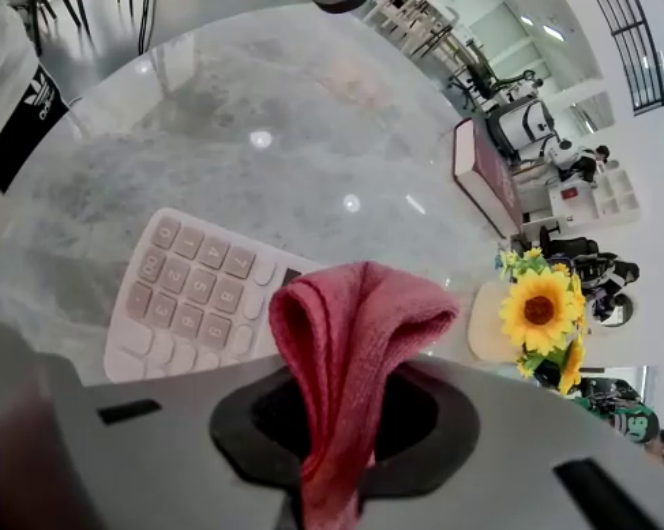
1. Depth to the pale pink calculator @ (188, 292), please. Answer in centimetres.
That's 11.5 centimetres.
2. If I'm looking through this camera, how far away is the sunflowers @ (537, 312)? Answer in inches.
Approximately 7.1 inches.
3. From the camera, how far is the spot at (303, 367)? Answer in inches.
That's 3.1 inches.
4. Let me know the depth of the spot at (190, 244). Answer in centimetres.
The depth is 11.9 centimetres.
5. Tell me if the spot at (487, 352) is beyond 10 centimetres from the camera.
Yes
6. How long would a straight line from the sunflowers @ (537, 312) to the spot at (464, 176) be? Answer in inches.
Close to 9.3 inches.
